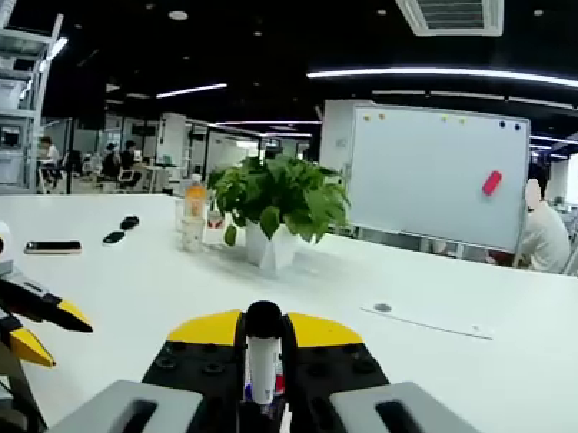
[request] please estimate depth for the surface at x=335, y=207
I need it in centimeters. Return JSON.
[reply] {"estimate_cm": 75.4}
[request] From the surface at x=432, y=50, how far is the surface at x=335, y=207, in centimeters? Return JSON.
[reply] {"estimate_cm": 328.3}
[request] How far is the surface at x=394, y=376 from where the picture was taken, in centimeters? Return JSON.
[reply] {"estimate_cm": 37.8}
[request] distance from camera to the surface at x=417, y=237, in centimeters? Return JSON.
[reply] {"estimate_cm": 139.0}
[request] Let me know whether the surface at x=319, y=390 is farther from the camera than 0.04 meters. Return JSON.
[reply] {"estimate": true}
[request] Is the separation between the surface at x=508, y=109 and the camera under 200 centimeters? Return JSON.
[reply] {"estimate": false}
